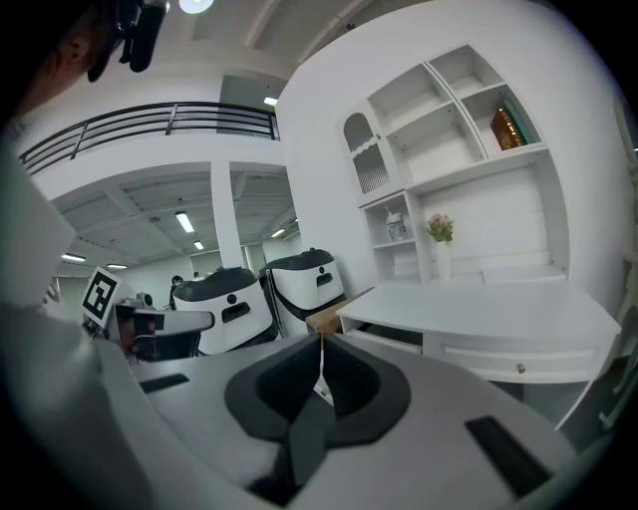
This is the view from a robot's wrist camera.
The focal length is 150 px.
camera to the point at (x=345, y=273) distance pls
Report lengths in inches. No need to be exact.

57

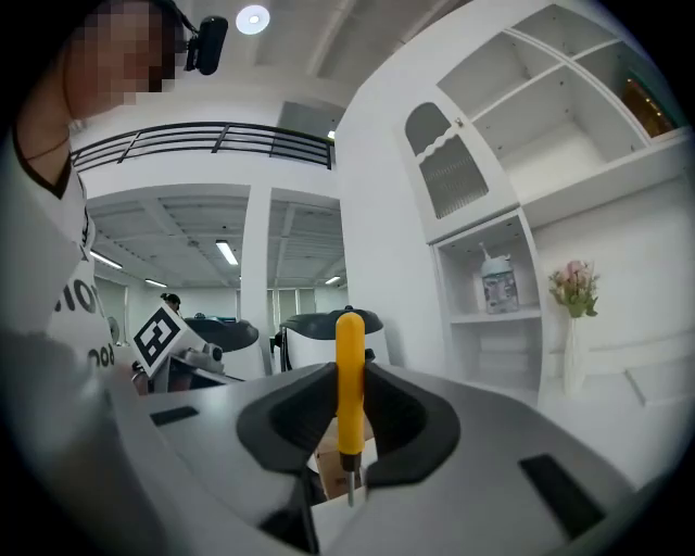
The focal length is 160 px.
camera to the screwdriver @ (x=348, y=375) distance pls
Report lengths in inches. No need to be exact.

4

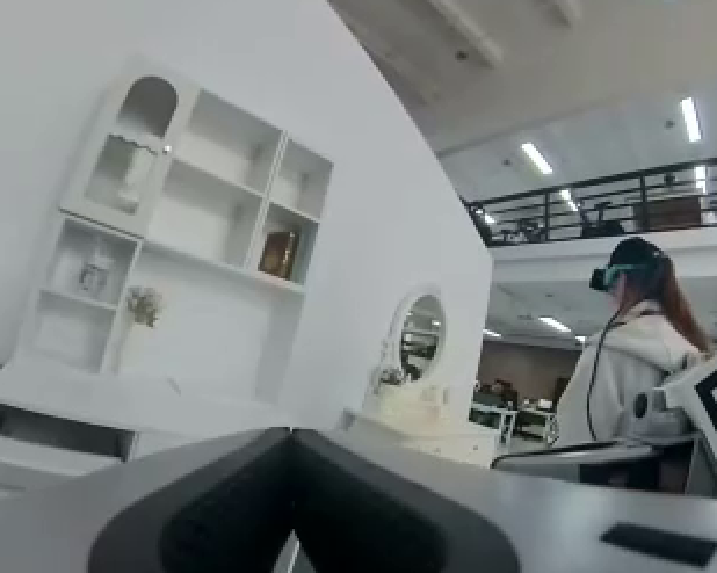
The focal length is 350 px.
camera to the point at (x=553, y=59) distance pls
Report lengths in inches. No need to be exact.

197

